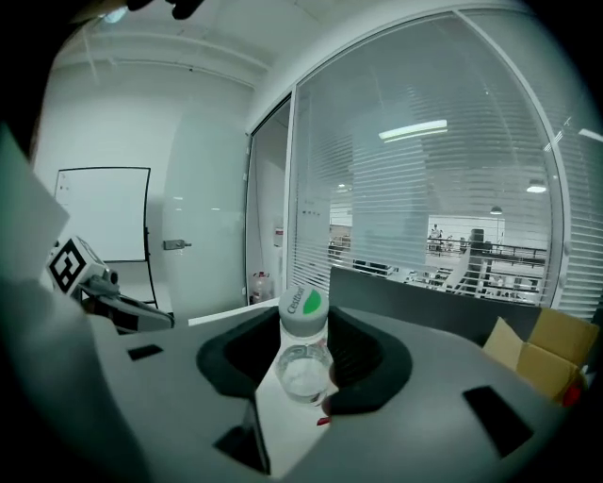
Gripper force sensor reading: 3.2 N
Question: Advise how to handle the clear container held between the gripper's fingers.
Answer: Grip it gently and keep it upright so that it doesn't get crushed or tip over.

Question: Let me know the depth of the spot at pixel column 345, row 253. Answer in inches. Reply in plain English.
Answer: I'd say 26.2 inches.

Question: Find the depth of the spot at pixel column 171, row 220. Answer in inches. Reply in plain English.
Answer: The depth is 40.4 inches.

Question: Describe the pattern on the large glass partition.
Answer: Thin horizontal stripes

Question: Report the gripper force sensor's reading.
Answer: 3.2 N

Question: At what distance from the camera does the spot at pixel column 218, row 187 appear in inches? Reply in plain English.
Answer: It's roughly 53.8 inches from the lens.

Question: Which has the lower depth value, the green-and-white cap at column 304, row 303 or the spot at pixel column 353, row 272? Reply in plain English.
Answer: The green-and-white cap at column 304, row 303 is in front.

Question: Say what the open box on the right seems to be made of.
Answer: Brown cardboard

